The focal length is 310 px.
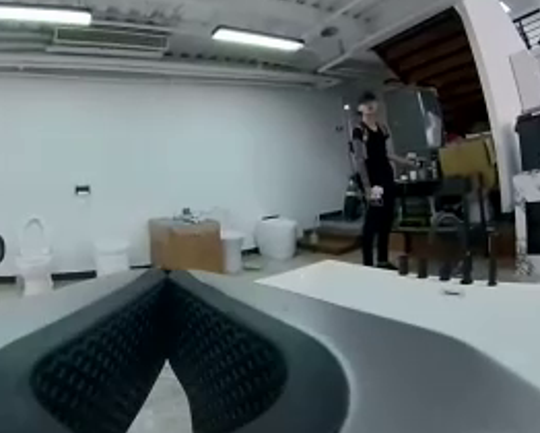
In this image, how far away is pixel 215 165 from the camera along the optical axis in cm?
432.8

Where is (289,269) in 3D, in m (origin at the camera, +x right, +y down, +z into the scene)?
(0.241, 0.634, 4.035)

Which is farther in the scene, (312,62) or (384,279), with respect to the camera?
(312,62)

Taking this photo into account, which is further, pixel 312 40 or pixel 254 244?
pixel 254 244

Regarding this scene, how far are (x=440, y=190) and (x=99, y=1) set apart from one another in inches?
161.08

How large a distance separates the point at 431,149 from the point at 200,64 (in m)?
3.015

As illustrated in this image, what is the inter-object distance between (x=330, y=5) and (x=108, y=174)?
11.035ft

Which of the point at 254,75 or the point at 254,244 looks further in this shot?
the point at 254,244

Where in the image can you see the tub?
(499,330)

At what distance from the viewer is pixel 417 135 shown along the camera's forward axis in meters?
3.826

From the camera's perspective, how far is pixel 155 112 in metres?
3.737

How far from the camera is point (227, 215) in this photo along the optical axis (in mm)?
4497

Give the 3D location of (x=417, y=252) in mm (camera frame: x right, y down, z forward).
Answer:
(1732, 473, 3886)

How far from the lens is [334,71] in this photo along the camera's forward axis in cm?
474.9

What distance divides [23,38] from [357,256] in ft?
15.662

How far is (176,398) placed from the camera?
152.8 cm

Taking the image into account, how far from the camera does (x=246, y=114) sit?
4.573 meters

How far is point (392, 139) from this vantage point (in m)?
4.088
